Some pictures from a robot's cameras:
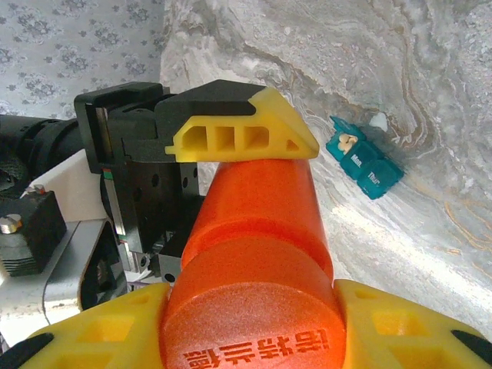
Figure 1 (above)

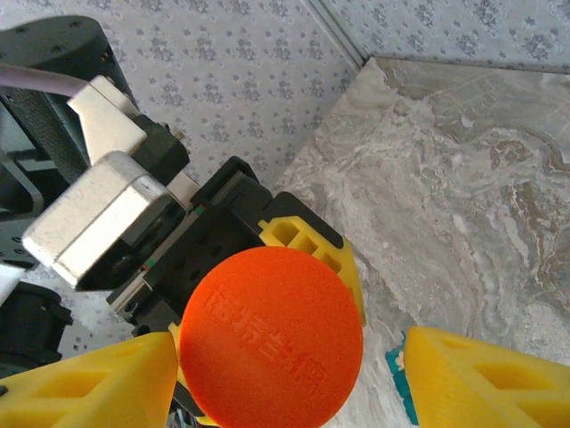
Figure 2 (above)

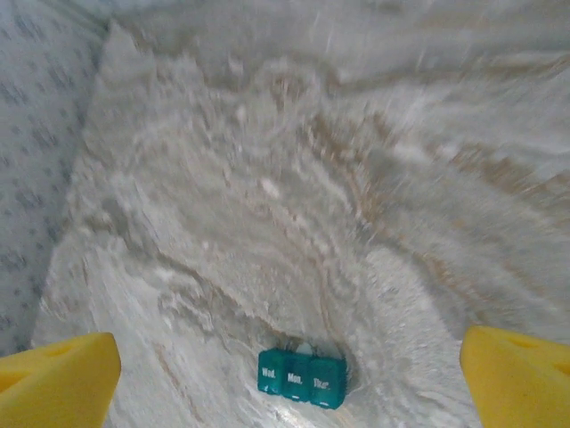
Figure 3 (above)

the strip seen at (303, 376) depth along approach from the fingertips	15.6cm.
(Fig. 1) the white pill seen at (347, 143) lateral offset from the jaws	Right by 11.2cm.
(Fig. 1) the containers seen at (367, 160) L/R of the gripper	Right.
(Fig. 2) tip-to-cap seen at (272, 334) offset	Left by 0.5cm, up by 0.7cm and back by 0.3cm.
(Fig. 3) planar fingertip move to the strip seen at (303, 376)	Right by 1.5cm and down by 20.0cm.
